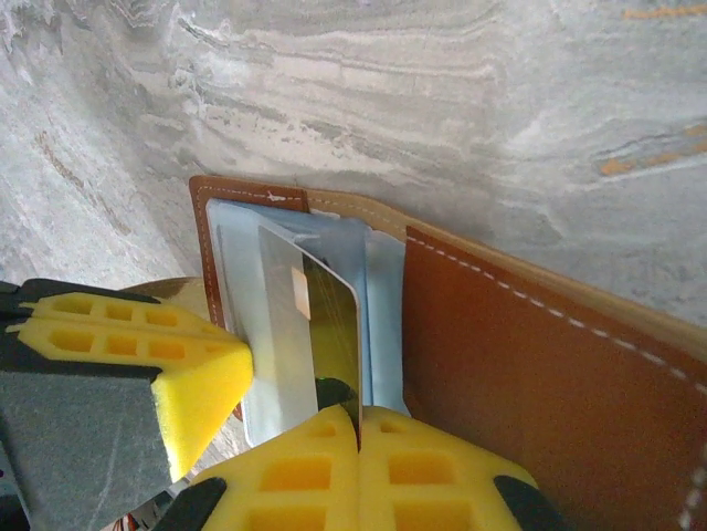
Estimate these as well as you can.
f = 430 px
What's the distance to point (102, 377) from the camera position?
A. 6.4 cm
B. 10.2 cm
B
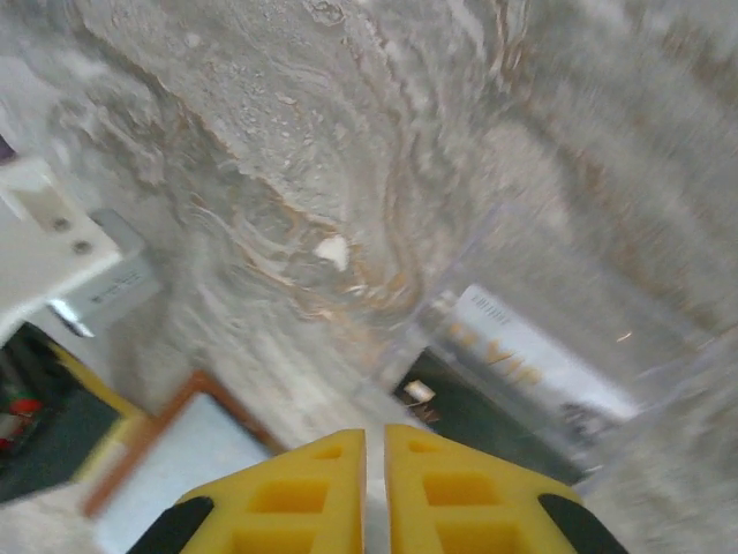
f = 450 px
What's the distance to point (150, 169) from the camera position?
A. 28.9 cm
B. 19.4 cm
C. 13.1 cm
A
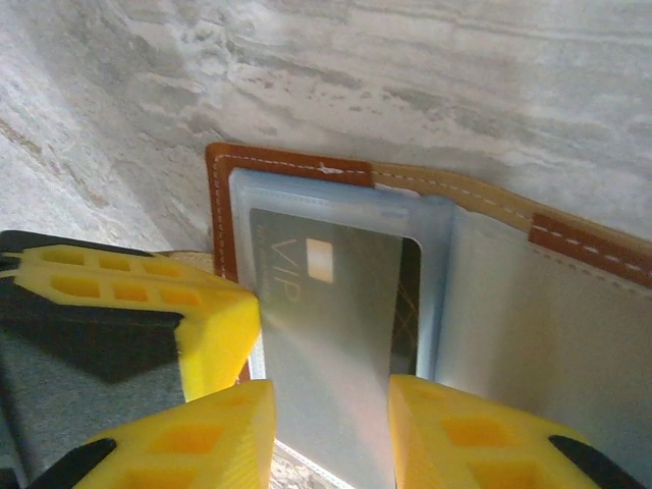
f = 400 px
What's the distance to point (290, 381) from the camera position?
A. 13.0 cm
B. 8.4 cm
A
